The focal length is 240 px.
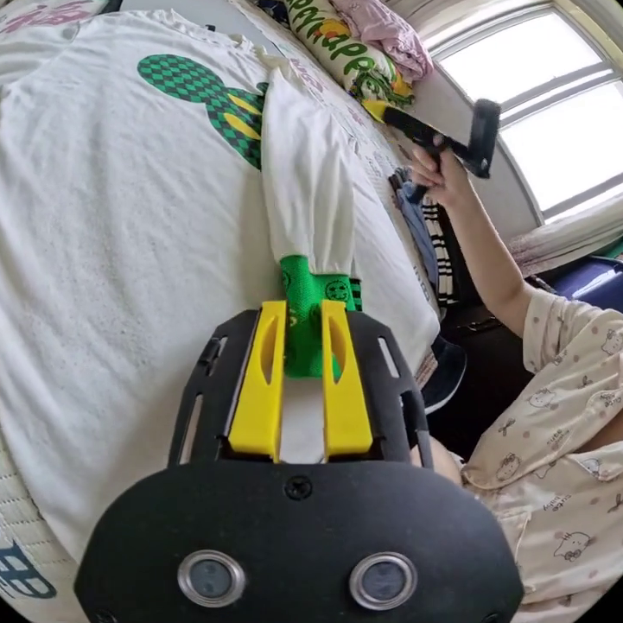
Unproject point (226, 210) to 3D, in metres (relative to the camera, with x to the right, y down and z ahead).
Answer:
(-0.078, -0.093, 0.204)

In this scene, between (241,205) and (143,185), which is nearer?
(143,185)

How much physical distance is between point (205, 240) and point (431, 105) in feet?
6.204

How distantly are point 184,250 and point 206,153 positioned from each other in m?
0.120

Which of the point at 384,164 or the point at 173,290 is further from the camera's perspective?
the point at 384,164

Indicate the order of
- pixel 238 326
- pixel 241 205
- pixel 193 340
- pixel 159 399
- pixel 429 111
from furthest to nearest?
pixel 429 111, pixel 241 205, pixel 193 340, pixel 159 399, pixel 238 326

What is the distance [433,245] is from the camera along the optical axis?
625 mm

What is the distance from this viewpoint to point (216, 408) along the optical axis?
0.070 m

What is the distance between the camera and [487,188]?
3.849 feet

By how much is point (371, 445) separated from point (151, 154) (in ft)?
0.840

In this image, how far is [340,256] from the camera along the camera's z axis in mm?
258

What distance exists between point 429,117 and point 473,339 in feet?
4.831

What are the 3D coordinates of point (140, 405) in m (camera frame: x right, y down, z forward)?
(-0.105, 0.060, 0.121)

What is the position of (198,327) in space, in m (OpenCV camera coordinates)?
(-0.080, 0.012, 0.161)

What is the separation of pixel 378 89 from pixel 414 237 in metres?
1.137

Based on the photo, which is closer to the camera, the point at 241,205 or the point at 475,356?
the point at 241,205

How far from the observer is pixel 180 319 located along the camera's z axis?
153 mm

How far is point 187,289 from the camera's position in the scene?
161 millimetres

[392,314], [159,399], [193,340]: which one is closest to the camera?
[159,399]

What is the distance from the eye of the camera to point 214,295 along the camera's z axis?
0.176 metres

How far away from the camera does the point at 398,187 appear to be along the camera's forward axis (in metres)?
0.686

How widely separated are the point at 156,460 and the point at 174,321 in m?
0.093

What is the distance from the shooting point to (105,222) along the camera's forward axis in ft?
0.415
